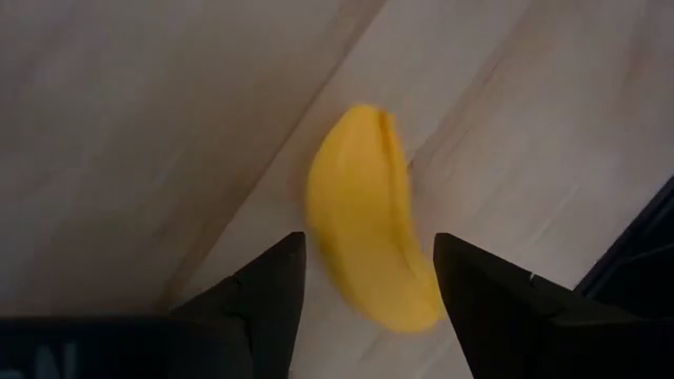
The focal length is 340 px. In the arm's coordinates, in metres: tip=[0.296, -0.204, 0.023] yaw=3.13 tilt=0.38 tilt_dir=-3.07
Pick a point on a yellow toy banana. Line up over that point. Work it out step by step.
Yellow toy banana: pixel (368, 237)
Where the gripper would land: (369, 251)
Gap right in the picture ≈ 0.000 m
Gap up in the picture ≈ 0.004 m
Picture right, in the arm's axes = (cos(yaw), sin(yaw)) = (cos(3.13), sin(3.13)) = (-1.000, 0.012)
Picture up, in the arm's axes = (-sin(yaw), cos(yaw)) = (-0.012, -1.000)
Move = gap right × picture right + gap up × picture up = 0.000 × (-1.000, 0.012) + 0.004 × (-0.012, -1.000) = (0.000, -0.004) m
Target = tip + move = (0.296, -0.204) + (0.000, -0.004) = (0.296, -0.208) m
Length of the move = √(0.000² + (-0.004)²) = 0.004 m
Lined up to begin with (within 0.02 m)? 0.004 < 0.02, so yes
